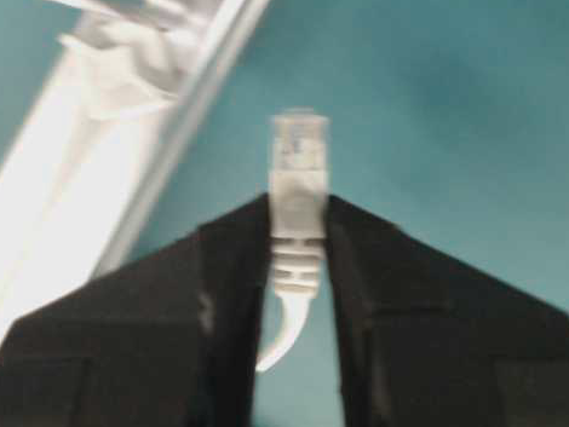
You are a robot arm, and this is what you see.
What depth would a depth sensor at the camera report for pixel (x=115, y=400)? ~0.073m
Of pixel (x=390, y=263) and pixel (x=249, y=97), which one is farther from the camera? Pixel (x=249, y=97)
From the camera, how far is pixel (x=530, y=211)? ~0.199m
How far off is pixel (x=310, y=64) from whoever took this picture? ~0.203m
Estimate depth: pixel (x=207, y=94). ~0.196m
